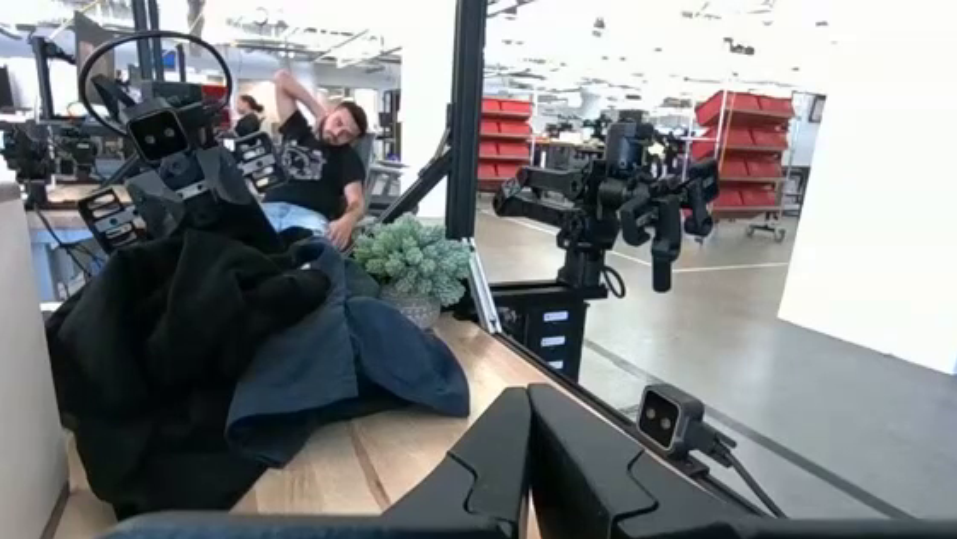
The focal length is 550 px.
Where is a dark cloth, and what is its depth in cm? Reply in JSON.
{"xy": [355, 364], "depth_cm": 48.9}
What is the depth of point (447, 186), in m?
0.804
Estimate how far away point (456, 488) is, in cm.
6.4
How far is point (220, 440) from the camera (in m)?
0.423
